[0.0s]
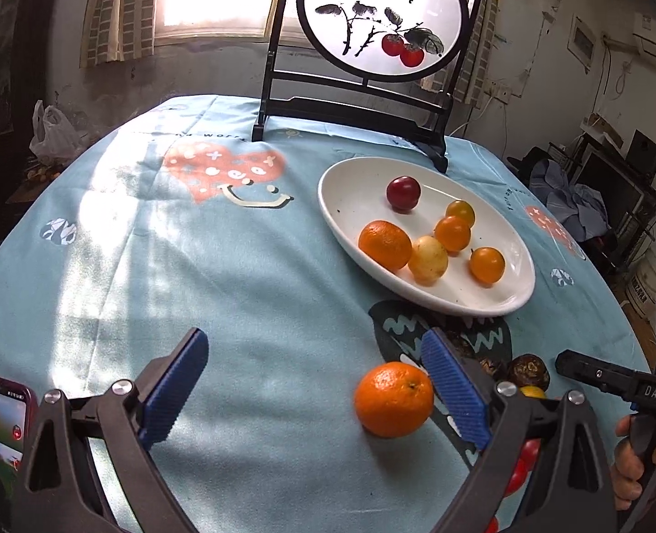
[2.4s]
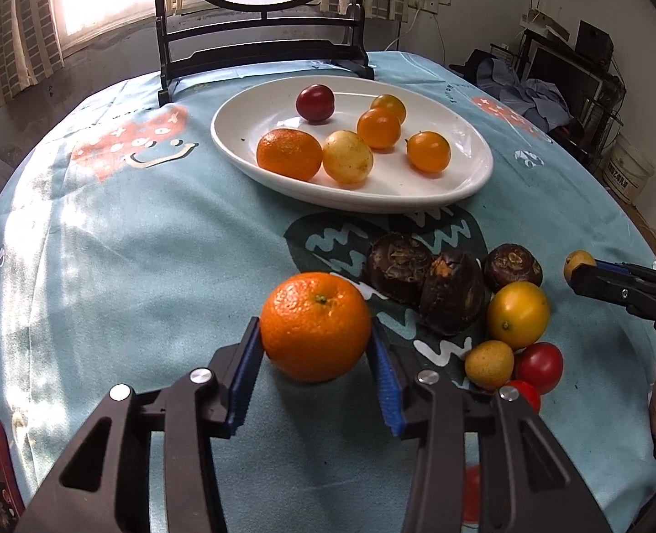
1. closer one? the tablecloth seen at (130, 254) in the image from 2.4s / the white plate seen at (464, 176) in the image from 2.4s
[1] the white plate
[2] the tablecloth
[2]
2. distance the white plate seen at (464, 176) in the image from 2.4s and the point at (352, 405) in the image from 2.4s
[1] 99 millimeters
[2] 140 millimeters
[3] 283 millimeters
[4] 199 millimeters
[4]
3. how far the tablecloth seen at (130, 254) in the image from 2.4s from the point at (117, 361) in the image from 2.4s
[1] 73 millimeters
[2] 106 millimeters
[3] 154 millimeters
[1]
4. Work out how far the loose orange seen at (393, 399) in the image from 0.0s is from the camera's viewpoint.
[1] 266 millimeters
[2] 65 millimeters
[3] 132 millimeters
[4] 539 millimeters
[3]
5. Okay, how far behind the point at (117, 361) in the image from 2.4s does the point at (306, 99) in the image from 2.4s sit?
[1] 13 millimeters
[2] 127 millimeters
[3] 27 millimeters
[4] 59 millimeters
[2]
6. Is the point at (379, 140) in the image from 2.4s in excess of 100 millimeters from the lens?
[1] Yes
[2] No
[1]
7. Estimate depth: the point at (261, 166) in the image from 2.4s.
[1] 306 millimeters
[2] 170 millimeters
[2]
